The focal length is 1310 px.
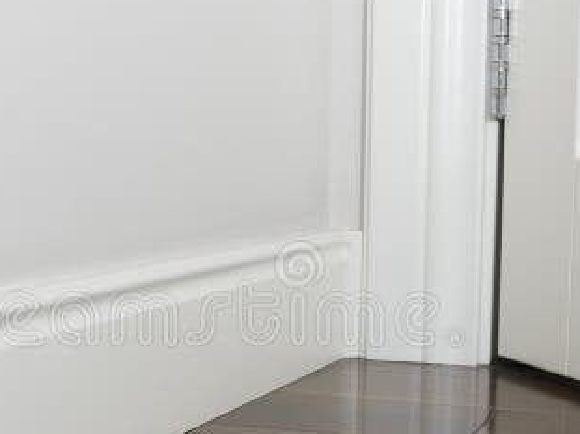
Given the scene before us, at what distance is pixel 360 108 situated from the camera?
149 centimetres

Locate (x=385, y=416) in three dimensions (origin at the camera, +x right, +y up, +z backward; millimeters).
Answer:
(86, -180, -1187)

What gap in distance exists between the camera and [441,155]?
1.47m

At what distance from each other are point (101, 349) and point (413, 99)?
0.63m

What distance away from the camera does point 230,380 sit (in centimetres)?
119

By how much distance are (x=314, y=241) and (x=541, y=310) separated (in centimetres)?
25

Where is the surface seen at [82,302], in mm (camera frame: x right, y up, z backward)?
(-147, -61, -920)

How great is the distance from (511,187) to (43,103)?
0.72m

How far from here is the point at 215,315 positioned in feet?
3.76

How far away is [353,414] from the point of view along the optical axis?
3.92ft

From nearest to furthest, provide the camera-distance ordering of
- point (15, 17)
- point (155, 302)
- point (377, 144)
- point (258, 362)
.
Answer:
1. point (15, 17)
2. point (155, 302)
3. point (258, 362)
4. point (377, 144)

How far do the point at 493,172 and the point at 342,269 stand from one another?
0.66ft

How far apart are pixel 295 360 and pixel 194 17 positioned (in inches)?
16.0

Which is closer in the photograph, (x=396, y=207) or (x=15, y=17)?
(x=15, y=17)

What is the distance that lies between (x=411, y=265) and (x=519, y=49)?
0.26 m

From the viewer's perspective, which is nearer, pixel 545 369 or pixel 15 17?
pixel 15 17

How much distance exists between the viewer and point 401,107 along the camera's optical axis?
1.47 m

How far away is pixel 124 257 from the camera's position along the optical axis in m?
1.01

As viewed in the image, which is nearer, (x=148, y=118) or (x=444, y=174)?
(x=148, y=118)

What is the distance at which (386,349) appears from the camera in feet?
4.92

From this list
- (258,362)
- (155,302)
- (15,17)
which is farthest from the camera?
(258,362)

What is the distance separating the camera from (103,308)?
0.95 m

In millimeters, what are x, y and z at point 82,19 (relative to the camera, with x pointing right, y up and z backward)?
(-148, 141, -937)
